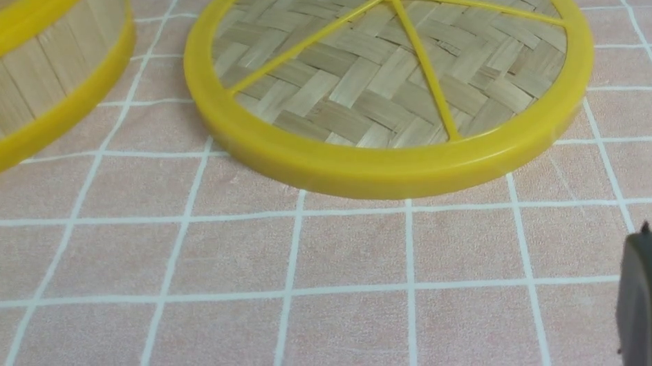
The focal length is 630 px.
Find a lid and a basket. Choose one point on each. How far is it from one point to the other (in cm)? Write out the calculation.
Lid: pixel (385, 50), depth ~ 33.5 cm
Basket: pixel (56, 25), depth ~ 30.1 cm
Offset across the image ~ 15.6 cm
Depth offset = 33.5 - 30.1 = 3.4 cm
Straight-line distance = sqrt(offset across the image**2 + depth offset**2) = sqrt(15.6**2 + 3.4**2) = 16.0 cm
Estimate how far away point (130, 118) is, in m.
0.334
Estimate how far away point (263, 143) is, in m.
0.289
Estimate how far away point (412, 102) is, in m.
0.307
